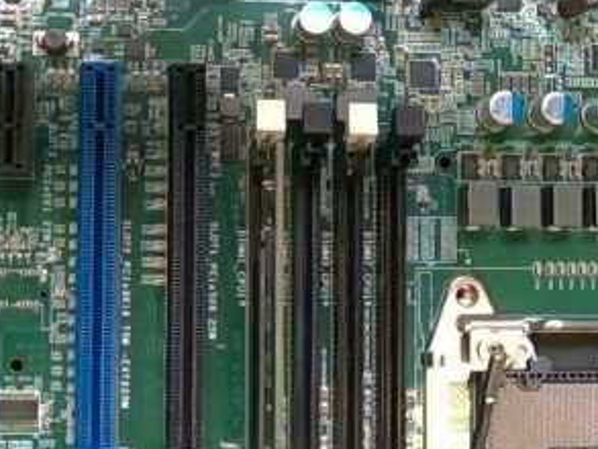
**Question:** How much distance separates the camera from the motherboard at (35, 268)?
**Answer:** The depth is 18.5 cm.

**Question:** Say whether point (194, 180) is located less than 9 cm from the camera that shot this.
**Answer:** No

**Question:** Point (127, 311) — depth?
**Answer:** The camera is 18.8 cm from point (127, 311).

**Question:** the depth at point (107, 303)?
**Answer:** It's 18.2 cm away.

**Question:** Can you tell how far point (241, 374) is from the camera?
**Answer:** 19.2 cm, roughly.

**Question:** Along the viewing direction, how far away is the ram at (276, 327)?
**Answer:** That's 18.9 cm.

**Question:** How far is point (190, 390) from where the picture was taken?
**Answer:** 18.7 cm from the camera.

